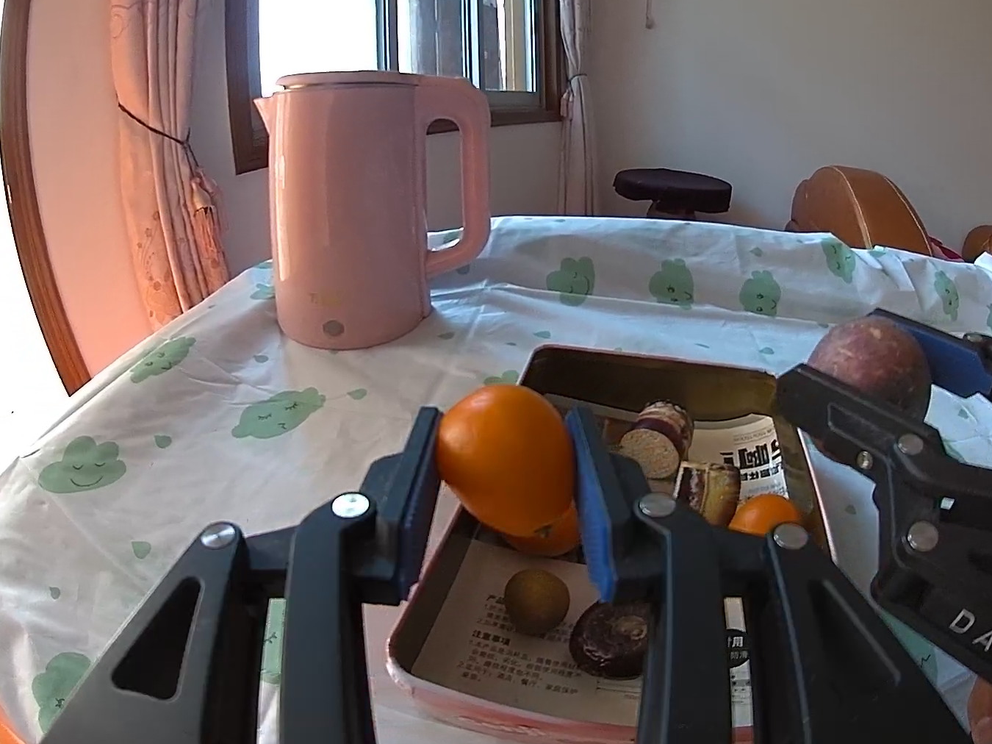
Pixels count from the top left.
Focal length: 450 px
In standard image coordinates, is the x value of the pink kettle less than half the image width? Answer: yes
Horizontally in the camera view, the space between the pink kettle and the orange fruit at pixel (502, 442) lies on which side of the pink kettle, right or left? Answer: right
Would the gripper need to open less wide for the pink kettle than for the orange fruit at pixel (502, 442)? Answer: no
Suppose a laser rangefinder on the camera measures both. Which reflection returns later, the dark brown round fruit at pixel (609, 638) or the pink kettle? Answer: the pink kettle
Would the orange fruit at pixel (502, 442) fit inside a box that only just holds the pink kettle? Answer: yes
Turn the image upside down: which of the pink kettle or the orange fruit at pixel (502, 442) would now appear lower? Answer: the pink kettle
